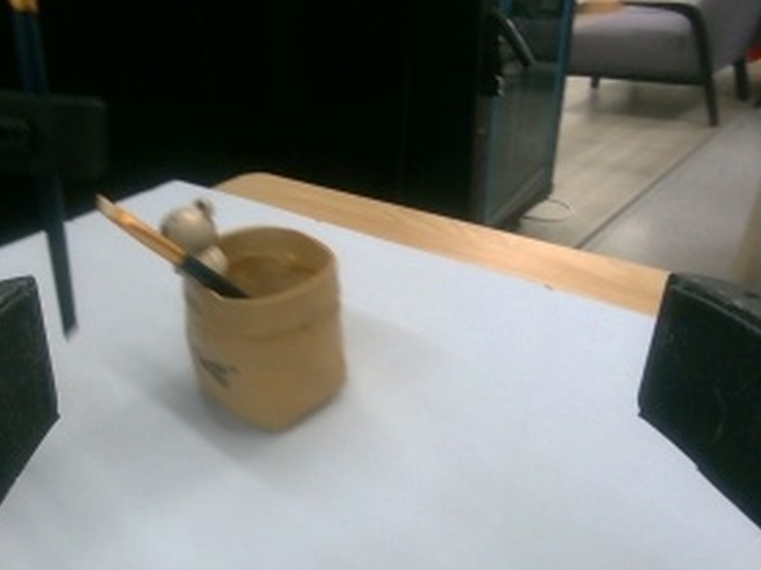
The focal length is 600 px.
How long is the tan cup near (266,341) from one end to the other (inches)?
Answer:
close to 4.1 in
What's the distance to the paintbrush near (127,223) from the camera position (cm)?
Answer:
Roughly 23.2 cm.
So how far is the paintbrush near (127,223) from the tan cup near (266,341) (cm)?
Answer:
About 7.7 cm.
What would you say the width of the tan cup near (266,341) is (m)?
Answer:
My estimate is 0.073 m.
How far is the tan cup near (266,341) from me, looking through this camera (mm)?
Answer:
The depth is 262 mm.
